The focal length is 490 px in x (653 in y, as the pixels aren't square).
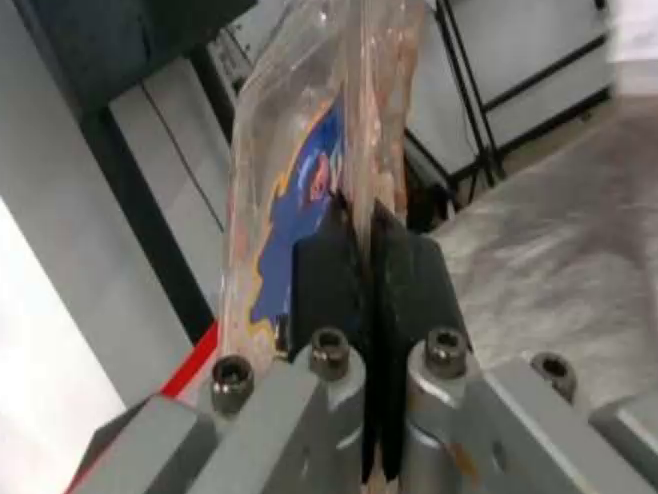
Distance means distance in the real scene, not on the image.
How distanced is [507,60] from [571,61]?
0.368m

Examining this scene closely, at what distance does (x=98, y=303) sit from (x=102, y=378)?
0.094 metres

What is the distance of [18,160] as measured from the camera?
0.723 meters

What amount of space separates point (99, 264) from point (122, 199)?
105mm

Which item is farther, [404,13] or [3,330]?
[3,330]

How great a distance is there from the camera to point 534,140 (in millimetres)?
2934

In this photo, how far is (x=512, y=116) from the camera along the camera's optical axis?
9.897 ft

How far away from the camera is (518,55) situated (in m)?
2.922

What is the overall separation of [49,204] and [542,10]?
285.1 cm

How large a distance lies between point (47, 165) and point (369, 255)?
803 millimetres

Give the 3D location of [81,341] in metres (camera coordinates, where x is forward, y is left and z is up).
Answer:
(0.753, 0.389, -0.112)

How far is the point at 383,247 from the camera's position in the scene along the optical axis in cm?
12.6

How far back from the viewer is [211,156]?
1285mm

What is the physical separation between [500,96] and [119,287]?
2.675 meters

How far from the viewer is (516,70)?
2.950 meters

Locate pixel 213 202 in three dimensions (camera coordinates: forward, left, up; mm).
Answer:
(1223, 292, 84)

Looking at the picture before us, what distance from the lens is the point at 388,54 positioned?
14.7cm

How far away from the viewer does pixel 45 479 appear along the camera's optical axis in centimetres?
86.8

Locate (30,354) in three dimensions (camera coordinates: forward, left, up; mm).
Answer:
(774, 484, -131)

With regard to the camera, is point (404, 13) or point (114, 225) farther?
point (114, 225)
